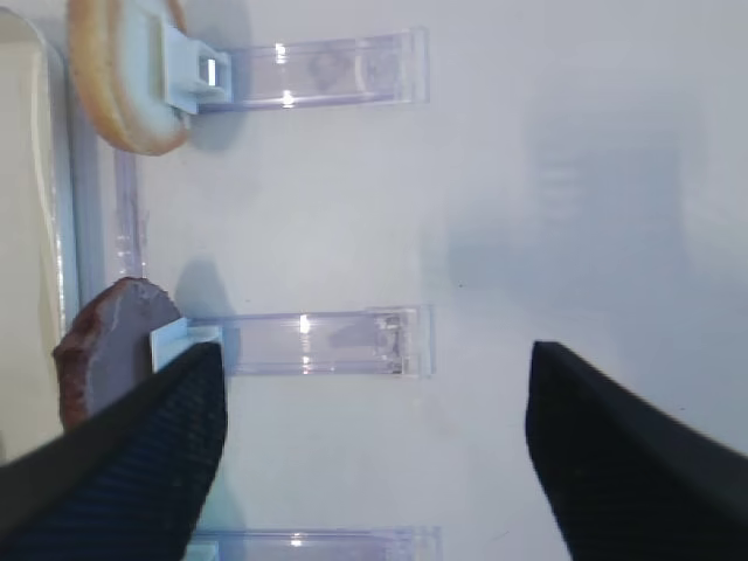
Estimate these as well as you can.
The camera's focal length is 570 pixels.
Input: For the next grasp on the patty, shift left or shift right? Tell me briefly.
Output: Left, as far as I can tell.
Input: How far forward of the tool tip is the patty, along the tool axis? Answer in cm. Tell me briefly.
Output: The patty: 11.8 centimetres.
